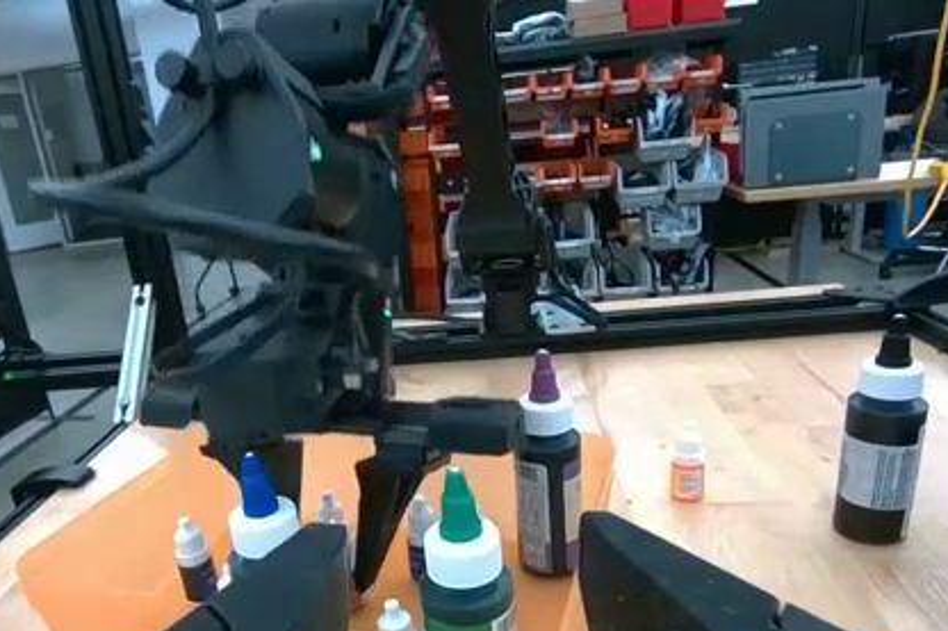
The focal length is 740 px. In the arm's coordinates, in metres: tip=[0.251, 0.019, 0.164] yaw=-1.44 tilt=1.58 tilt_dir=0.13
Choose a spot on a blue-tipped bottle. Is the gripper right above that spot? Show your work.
Blue-tipped bottle: at (263, 520)
Going straight down, the gripper lands: below the image
Offset right in the image ≈ -0.072 m
Offset up in the image ≈ 0.170 m
Image right, in the arm's axes = (cos(yaw), sin(yaw)) = (cos(-1.44), sin(-1.44)) = (0.130, -0.991)
Image up, in the arm's axes = (-sin(yaw), cos(yaw)) = (0.991, 0.130)
Move = offset right × image right + offset up × image up = -0.072 × (0.130, -0.991) + 0.170 × (0.991, 0.130) = (0.159, 0.093) m
New position = tip + move = (0.251, 0.019) + (0.159, 0.093) = (0.410, 0.112) m
Length of the move = √(0.159² + 0.093²) = 0.184 m
Lined up (within 0.02 m)? 0.184 ≥ 0.02, so no
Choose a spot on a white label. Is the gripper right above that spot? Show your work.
White label: at (876, 468)
Going straight down, the gripper lands: below the image
Offset right in the image ≈ 0.223 m
Offset up in the image ≈ 0.248 m
Image right, in the arm's axes = (cos(yaw), sin(yaw)) = (cos(-1.44), sin(-1.44)) = (0.130, -0.991)
Image up, in the arm's axes = (-sin(yaw), cos(yaw)) = (0.991, 0.130)
Move = offset right × image right + offset up × image up = 0.223 × (0.130, -0.991) + 0.248 × (0.991, 0.130) = (0.275, -0.189) m
New position = tip + move = (0.251, 0.019) + (0.275, -0.189) = (0.526, -0.170) m
Length of the move = √(0.275² + (-0.189)²) = 0.334 m
Lined up (within 0.02 m)? 0.334 ≥ 0.02, so no
